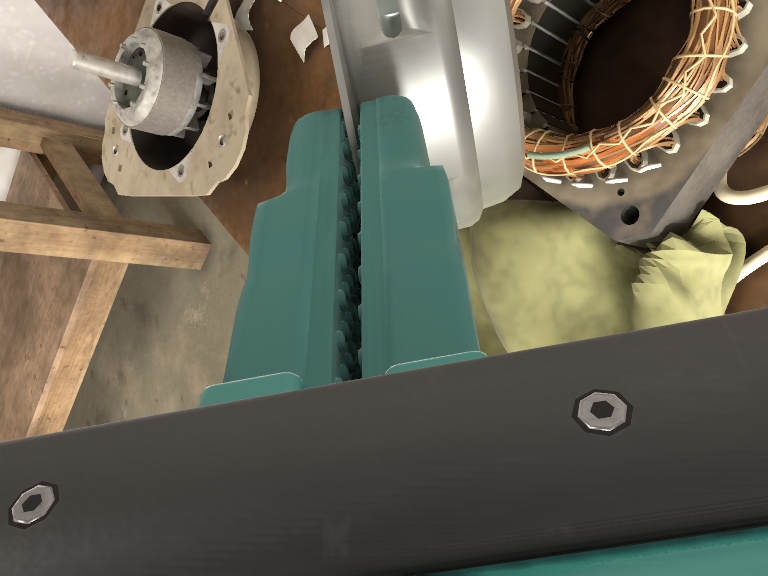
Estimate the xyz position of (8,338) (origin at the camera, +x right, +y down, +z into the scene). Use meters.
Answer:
(-0.910, 0.122, 1.783)

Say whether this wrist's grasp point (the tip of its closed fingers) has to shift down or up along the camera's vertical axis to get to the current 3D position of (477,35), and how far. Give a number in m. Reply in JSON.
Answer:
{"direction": "up", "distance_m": 0.022}

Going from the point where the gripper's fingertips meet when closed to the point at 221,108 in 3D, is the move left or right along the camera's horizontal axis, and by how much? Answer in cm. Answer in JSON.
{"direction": "left", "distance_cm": 9.8}

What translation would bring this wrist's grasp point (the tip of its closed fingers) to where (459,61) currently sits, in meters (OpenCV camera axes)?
(0.020, -0.017, -0.001)

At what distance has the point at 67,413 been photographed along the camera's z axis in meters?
1.72

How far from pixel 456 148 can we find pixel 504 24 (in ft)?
0.09

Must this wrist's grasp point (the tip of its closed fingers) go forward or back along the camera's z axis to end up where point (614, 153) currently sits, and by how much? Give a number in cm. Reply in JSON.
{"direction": "forward", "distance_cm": 9.9}

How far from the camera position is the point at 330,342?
0.306 feet

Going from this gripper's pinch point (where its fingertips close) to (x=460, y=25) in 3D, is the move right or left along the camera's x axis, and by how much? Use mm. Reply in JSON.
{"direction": "right", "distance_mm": 20}

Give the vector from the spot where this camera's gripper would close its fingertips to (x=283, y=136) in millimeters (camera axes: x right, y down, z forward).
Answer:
(-61, -70, 331)

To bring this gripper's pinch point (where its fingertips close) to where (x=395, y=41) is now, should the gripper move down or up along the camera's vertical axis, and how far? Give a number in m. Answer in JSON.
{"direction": "up", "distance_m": 0.020}

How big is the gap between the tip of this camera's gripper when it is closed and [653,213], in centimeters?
14.7

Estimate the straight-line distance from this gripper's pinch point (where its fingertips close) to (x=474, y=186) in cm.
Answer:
3.3

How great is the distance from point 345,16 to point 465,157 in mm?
40

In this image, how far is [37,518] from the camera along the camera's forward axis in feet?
0.21

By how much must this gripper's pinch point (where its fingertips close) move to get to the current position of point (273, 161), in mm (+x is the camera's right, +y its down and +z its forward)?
(-69, -55, 337)

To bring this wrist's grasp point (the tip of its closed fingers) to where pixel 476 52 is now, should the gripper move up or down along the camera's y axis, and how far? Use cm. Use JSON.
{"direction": "up", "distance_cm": 1.9}

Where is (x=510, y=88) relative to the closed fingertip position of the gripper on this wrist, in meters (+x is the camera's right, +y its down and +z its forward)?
(0.031, -0.014, 0.006)

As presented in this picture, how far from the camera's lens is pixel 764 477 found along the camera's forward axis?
0.05 meters

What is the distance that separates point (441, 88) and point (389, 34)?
11.4cm
